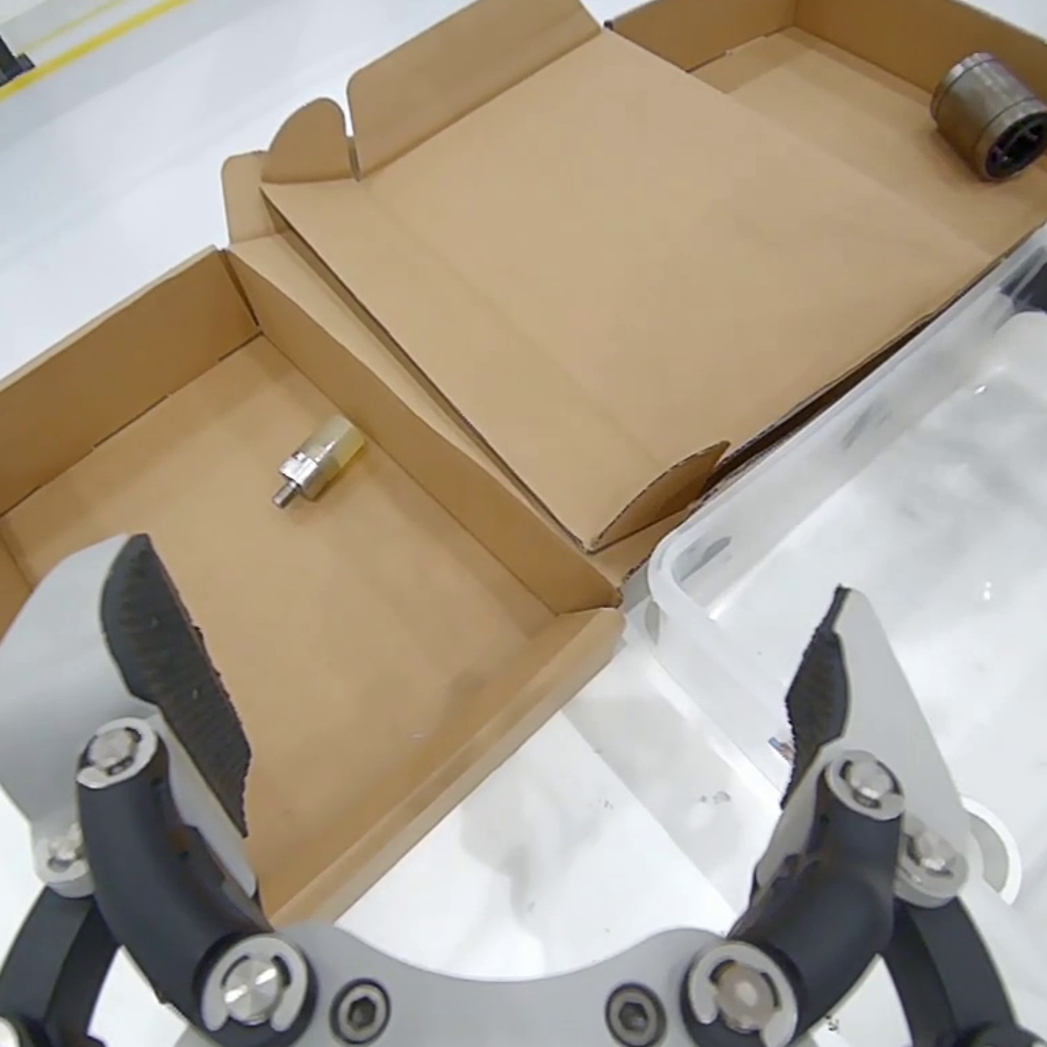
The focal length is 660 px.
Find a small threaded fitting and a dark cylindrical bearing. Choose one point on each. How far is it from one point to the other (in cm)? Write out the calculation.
Small threaded fitting: at (320, 458), depth ≈ 35.3 cm
Dark cylindrical bearing: at (990, 117), depth ≈ 39.9 cm
Offset across the image ≈ 48.0 cm
Depth offset = 39.9 − 35.3 = 4.6 cm
Straight-line distance = √(offset across the image² + depth offset²) = √(48.0² + 4.6²) = 48.2 cm
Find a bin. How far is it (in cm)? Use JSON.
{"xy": [1008, 533], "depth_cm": 31.8}
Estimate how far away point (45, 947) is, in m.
0.07
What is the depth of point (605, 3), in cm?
178.0
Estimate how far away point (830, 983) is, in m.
0.06
